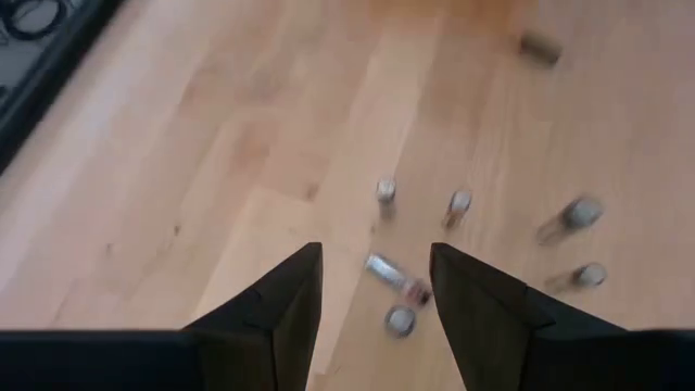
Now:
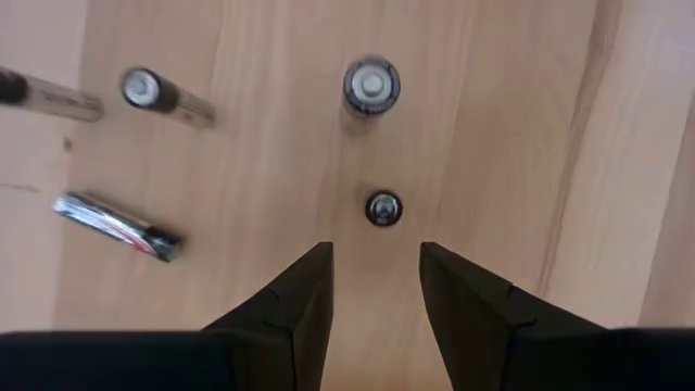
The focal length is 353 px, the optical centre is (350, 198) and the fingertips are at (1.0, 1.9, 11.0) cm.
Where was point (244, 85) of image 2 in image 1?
[477, 214]
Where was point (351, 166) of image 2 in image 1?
[543, 263]
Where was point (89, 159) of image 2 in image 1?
[383, 240]
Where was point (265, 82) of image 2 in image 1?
[490, 212]
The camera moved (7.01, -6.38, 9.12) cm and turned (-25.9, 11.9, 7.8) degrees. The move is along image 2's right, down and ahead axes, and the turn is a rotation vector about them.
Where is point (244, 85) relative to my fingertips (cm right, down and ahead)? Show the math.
Match in image 1: (477, 214)
Lens distortion: small
With the camera's turn undone = (477, 214) rotated by (25.9, -11.9, -7.8) degrees = (396, 36)
Disparity in x = 396 − 244 = 152 px
Pixels from centre = 396 − 350 = 46 px
Depth = (focal length × move right − pixels from centre × move ahead) / disparity = (353 × 7.01 − 46 × 9.12) / 152 = (2474.53 − 419.52) / 152 = 2055.01 / 152 = 13.5 cm
Right of the camera = (x − centre x) × depth / focal length = (244 − 350) × 13.5 / 353 = -4.1 cm
Down from the camera = (y − centre y) × depth / focal length = (85 − 198) × 13.5 / 353 = -4.3 cm
Offset = (right, down, depth) − fingertips = (-4.1, -4.3, 13.5) − (1.0, 1.9, 11.0) = (-5.1, -6.2, 2.5) cm
Is that point where the fingertips would close? no
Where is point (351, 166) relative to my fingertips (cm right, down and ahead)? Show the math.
Match in image 1: (543, 263)
Lens distortion: small
With the camera's turn undone = (543, 263) rotated by (25.9, -11.9, -7.8) degrees = (456, 80)
Disparity in x = 456 − 351 = 105 px
Pixels from centre = 456 − 350 = 106 px
Depth = (focal length × move right − pixels from centre × move ahead) / disparity = (353 × 7.01 − 106 × 9.12) / 105 = (2474.53 − 966.72) / 105 = 1507.81 / 105 = 14.4 cm
Right of the camera = (x − centre x) × depth / focal length = (351 − 350) × 14.4 / 353 = 0.0 cm
Down from the camera = (y − centre y) × depth / focal length = (166 − 198) × 14.4 / 353 = -1.3 cm
Offset = (right, down, depth) − fingertips = (0.0, -1.3, 14.4) − (1.0, 1.9, 11.0) = (-1.0, -3.2, 3.4) cm
Is that point where the fingertips would close? no
